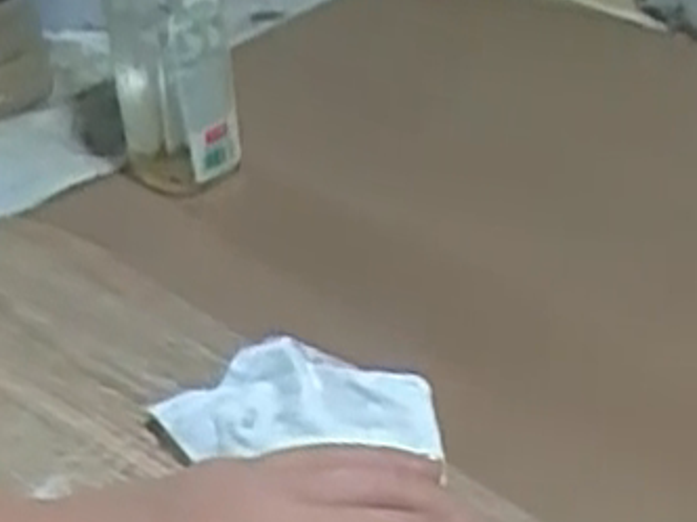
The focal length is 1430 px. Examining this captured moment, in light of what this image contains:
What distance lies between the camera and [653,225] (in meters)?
0.742

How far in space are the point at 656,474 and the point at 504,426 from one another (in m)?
0.081

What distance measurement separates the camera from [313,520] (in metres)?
0.375

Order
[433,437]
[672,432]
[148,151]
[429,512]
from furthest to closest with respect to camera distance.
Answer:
[148,151] > [672,432] > [433,437] > [429,512]

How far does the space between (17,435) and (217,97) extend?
1.311 ft

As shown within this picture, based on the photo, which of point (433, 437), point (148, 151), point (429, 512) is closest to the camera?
point (429, 512)

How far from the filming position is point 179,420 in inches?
18.18

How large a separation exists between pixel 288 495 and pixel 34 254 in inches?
8.81

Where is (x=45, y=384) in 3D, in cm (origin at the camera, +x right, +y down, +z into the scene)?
(-10.5, 4.3, 49.9)

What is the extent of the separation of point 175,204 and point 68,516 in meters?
0.516

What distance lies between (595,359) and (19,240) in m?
0.359

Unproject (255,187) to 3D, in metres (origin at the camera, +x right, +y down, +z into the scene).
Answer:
(-0.057, -0.045, 0.874)

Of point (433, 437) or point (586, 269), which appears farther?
point (586, 269)

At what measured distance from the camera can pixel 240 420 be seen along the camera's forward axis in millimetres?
458

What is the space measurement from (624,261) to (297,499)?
0.413m

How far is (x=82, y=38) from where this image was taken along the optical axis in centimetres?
109.0

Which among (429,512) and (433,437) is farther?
(433,437)

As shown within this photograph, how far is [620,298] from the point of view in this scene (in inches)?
30.56

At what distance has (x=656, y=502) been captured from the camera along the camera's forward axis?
2.379ft

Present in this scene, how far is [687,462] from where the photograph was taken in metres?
0.710

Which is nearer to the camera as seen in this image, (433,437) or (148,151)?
(433,437)

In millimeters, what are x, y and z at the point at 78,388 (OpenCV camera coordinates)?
(-92, 44, 494)

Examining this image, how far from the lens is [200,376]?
0.488m
